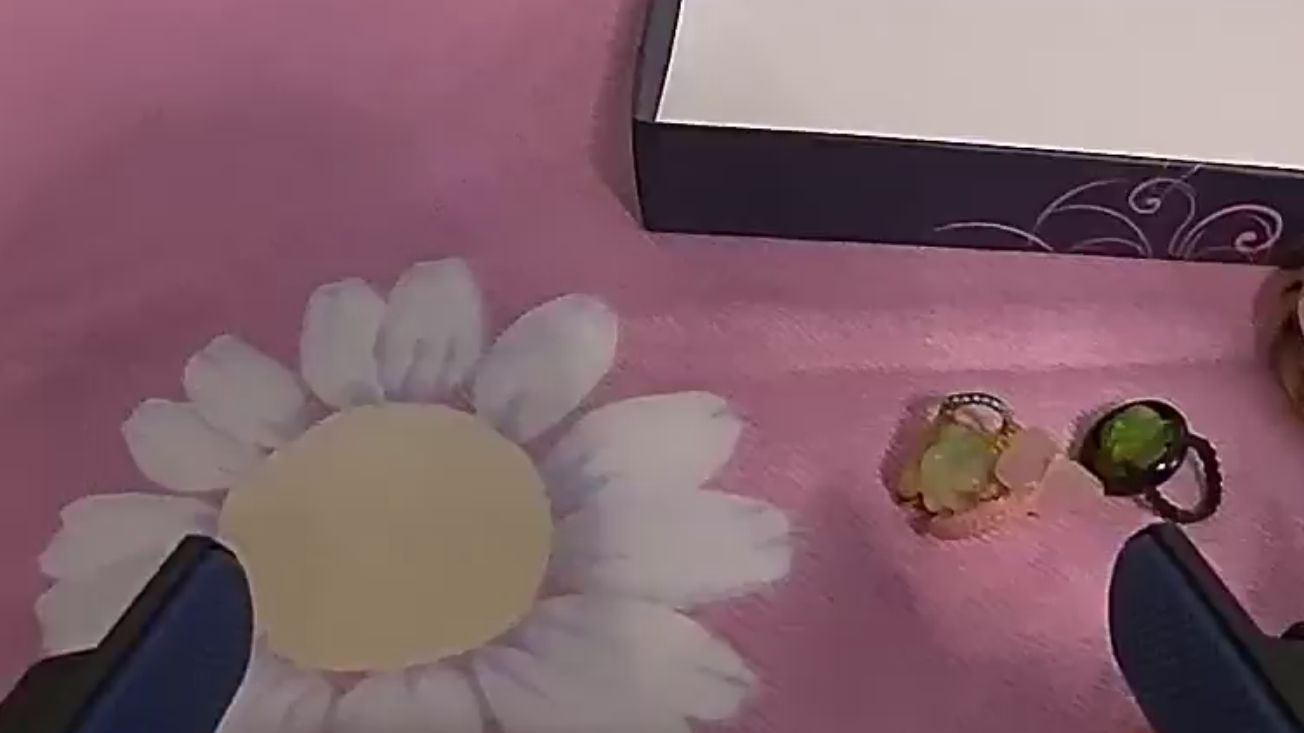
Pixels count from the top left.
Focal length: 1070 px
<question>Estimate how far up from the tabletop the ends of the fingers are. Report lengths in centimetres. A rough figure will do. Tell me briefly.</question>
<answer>The tips are 5 cm up.</answer>
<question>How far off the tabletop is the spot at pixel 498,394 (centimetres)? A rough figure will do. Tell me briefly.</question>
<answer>It's 0 cm up.</answer>
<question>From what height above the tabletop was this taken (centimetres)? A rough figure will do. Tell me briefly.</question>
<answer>The camera is at 16 cm.</answer>
